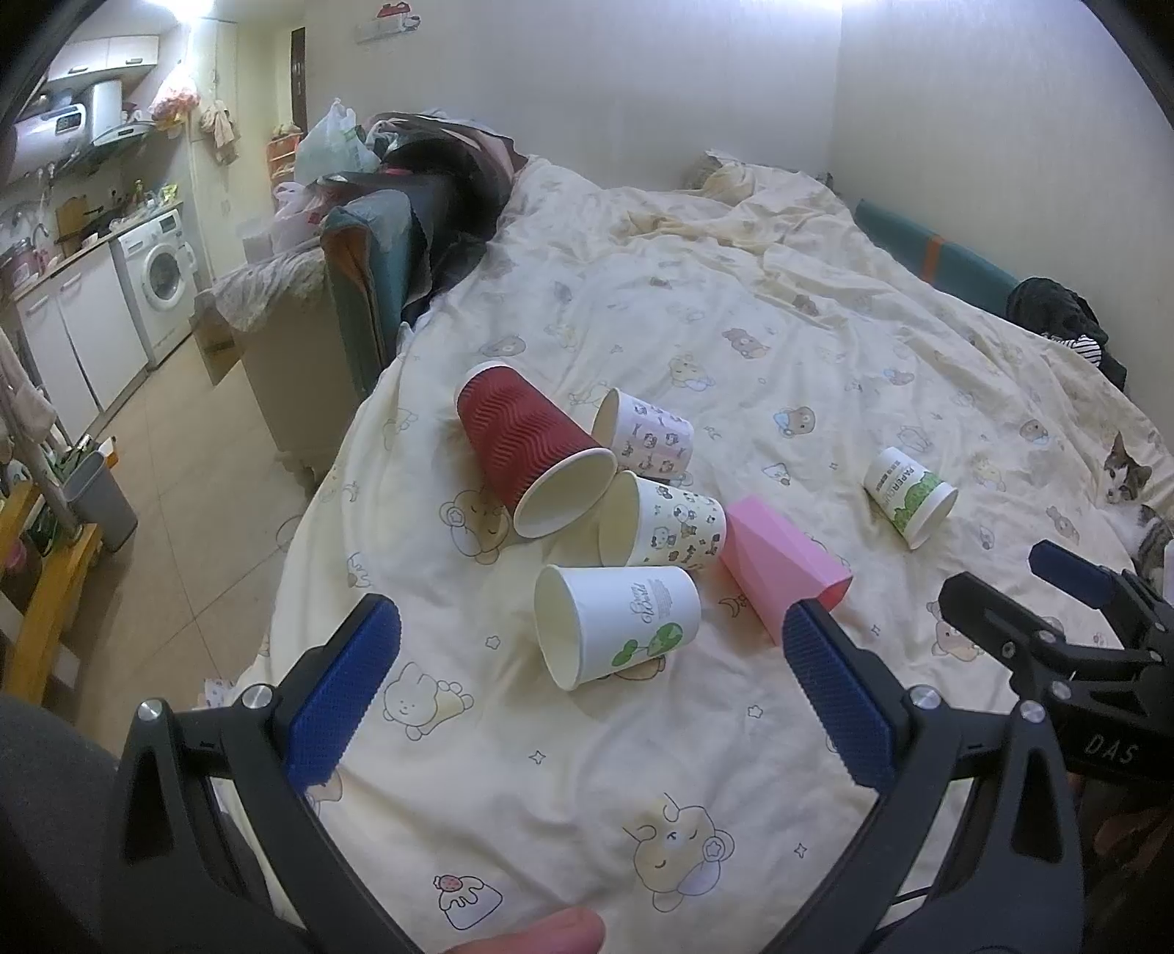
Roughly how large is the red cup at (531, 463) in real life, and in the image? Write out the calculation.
True size ≈ 13.6 cm
Endpoints: (456, 399), (586, 511)
Size in the image = √((586 − 456)² + (511 − 399)²) = 172 px
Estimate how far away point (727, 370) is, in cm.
52.3
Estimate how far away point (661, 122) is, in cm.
127.5
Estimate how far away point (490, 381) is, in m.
0.338
